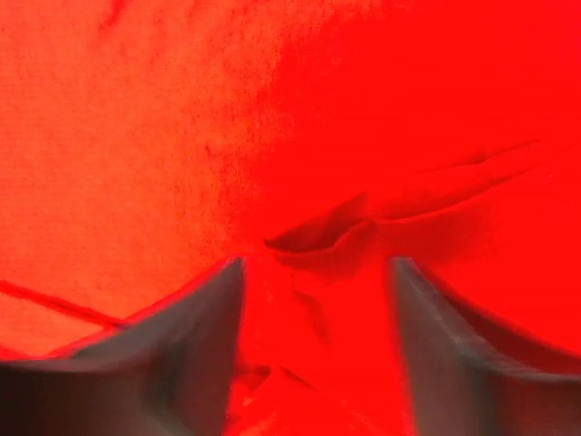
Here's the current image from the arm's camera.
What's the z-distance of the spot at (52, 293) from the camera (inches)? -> Depth: 9.9 in.
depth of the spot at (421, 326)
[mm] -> I'd estimate 110 mm.
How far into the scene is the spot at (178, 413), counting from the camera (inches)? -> That's 3.4 in.
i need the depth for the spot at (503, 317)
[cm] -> Roughly 16.2 cm.
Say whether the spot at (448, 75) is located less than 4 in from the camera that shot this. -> No
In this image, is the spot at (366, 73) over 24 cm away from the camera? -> No
